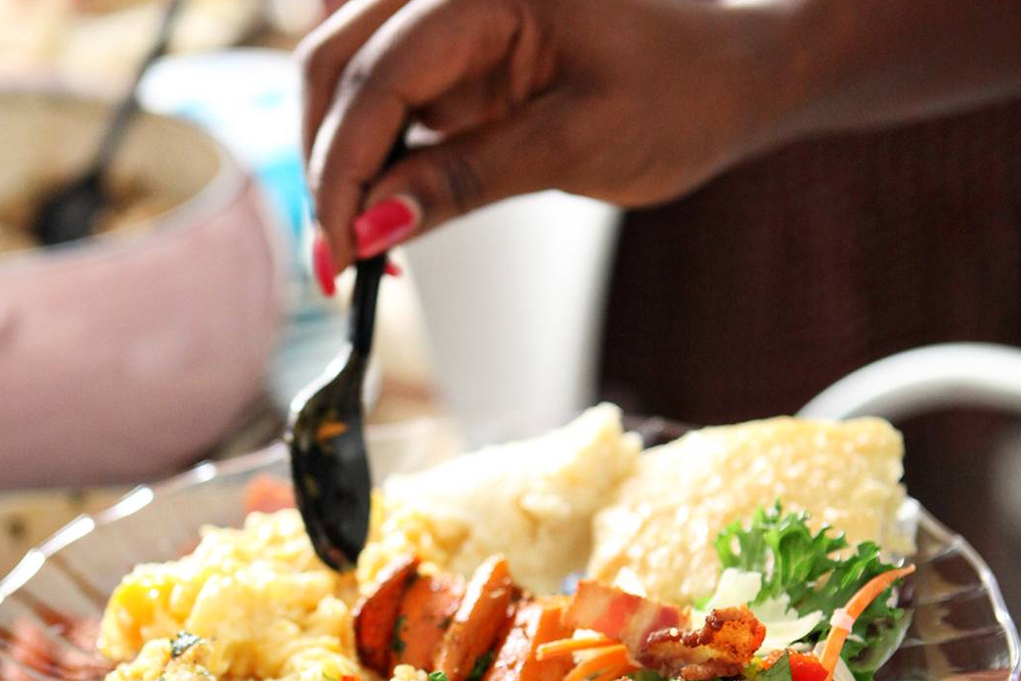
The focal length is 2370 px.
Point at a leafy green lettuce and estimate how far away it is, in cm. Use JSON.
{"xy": [820, 579], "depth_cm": 55.7}
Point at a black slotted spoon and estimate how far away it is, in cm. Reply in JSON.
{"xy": [337, 428], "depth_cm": 60.2}
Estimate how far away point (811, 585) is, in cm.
55.5
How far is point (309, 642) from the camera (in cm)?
56.3
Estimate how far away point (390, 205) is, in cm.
59.7
